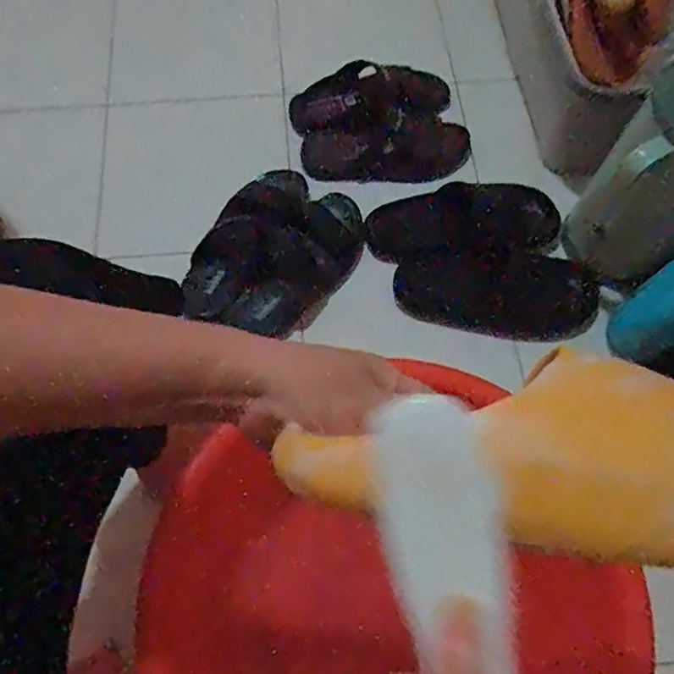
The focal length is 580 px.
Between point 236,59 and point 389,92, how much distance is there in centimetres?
33.1

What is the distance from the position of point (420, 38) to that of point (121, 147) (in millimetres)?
714

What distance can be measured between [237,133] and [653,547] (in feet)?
3.170

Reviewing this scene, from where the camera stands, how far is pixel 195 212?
106.5 cm

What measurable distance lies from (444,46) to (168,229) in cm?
72.2

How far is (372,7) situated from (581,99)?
1.860 ft

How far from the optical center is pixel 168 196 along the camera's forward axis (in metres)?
1.036

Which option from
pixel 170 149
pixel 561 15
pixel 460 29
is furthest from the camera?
pixel 460 29

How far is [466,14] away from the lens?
3.991ft

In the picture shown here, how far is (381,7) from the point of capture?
1229 mm

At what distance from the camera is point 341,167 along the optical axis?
95.1 centimetres

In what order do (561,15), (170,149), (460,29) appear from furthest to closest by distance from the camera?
(460,29), (170,149), (561,15)

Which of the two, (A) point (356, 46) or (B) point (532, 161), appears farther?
(A) point (356, 46)

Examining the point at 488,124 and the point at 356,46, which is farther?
the point at 356,46

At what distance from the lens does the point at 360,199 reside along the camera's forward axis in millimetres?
921

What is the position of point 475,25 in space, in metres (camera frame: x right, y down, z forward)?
(0.292, -0.655, 1.215)

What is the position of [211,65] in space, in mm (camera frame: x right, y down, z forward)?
(-236, -509, 1082)

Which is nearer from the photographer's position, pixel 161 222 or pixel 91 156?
pixel 91 156

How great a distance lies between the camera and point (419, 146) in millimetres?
951

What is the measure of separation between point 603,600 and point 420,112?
2.930 ft

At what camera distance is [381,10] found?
4.043 ft

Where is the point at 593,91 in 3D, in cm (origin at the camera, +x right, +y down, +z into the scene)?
(38.6, -36.8, 86.6)

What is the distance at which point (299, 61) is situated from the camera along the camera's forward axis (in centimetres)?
126.5
